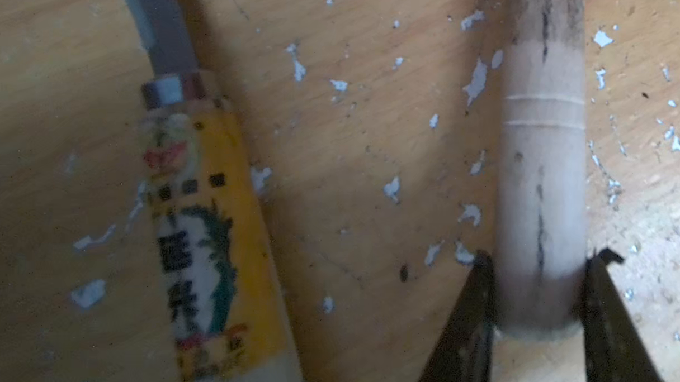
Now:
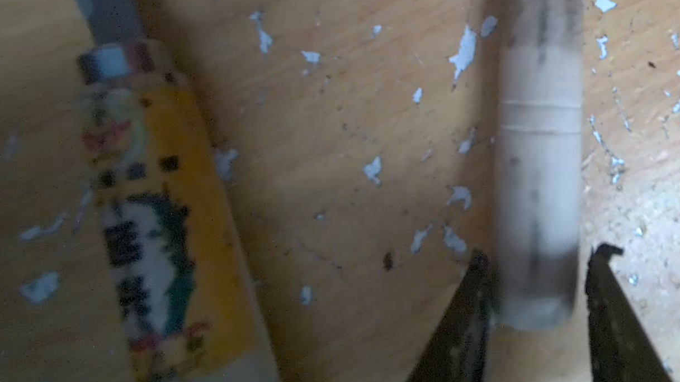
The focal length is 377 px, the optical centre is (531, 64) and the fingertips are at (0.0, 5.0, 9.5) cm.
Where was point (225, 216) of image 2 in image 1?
[260, 229]
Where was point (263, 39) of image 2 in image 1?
[298, 69]
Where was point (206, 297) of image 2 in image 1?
[245, 302]
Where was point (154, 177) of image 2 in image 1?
[204, 192]
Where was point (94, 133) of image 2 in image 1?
[155, 152]
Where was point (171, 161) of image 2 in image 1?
[219, 178]
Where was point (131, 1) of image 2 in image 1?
[187, 35]
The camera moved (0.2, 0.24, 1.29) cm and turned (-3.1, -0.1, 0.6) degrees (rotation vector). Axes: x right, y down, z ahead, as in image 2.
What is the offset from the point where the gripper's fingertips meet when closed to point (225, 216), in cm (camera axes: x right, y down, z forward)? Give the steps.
In image 1: (260, 229)
Lens distortion: small
Corrected for the turn = (260, 229) rotated by (3.1, 0.1, -0.6) degrees = (269, 208)
Disparity in x = 269 - 225 = 44 px
Pixels from centre = 269 - 531 = -262 px
Depth = (focal length * move right - pixels from centre * move ahead) / disparity = (377 * 0.2 - (-262) * 1.29) / 44 = (75.4 - (-337.98)) / 44 = 413.38 / 44 = 9.4 cm
Right of the camera: about -7.7 cm
Down from the camera: about 3.6 cm
From the fingertips = (right, down, depth) - fingertips = (-7.7, 3.6, 9.4) - (0.0, 5.0, 9.5) = (-7.7, -1.4, -0.1) cm
Would the fingertips close on that exact spot? no
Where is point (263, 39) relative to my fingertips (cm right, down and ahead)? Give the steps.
In image 1: (298, 69)
Lens distortion: small
Corrected for the turn = (298, 69) rotated by (3.1, 0.1, -0.6) degrees = (299, 51)
Disparity in x = 299 - 263 = 36 px
Pixels from centre = 299 - 531 = -232 px
Depth = (focal length * move right - pixels from centre * move ahead) / disparity = (377 * 0.2 - (-232) * 1.29) / 36 = (75.4 - (-299.28)) / 36 = 374.68 / 36 = 10.4 cm
Right of the camera = (x - centre x) * depth / focal length = (263 - 531) * 10.4 / 377 = -7.4 cm
Down from the camera = (y - centre y) * depth / focal length = (39 - 64) * 10.4 / 377 = -0.7 cm
From the fingertips = (right, down, depth) - fingertips = (-7.4, -0.7, 10.4) - (0.0, 5.0, 9.5) = (-7.4, -5.7, 0.9) cm
Would the fingertips close on that exact spot? no
